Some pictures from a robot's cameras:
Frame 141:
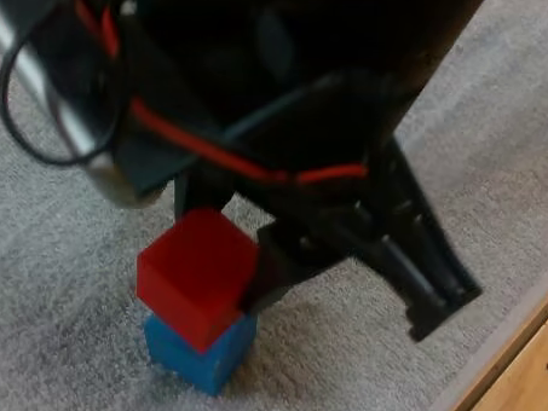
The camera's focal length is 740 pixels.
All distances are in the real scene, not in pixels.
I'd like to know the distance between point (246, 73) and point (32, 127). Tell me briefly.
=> About 195 mm, straight-line.
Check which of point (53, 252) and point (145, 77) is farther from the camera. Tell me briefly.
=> Point (53, 252) is the farther one.
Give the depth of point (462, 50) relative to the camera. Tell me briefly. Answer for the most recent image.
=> 391 mm or so.
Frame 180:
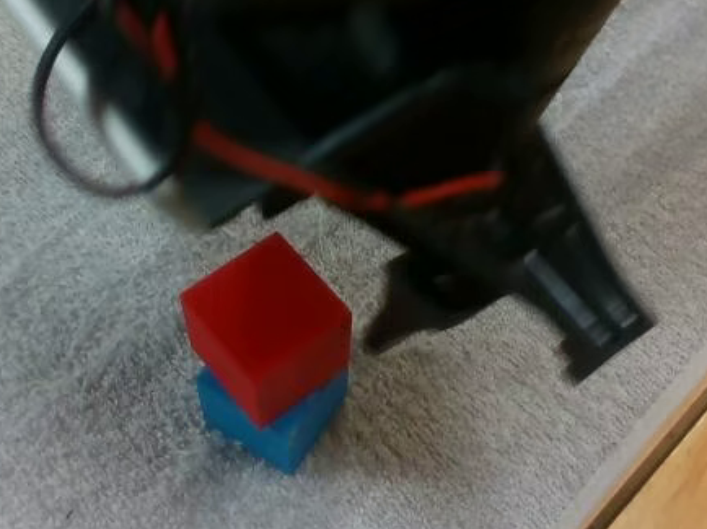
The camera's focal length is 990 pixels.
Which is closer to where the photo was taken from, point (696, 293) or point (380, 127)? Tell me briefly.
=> It looks like point (380, 127) is nearer.
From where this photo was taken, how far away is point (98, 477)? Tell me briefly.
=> Point (98, 477) sits about 272 mm away.
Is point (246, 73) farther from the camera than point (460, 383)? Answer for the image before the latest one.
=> no
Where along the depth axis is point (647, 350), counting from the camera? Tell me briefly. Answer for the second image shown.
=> The camera is 310 mm from point (647, 350).
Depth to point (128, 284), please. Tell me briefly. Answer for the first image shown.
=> Approximately 296 mm.
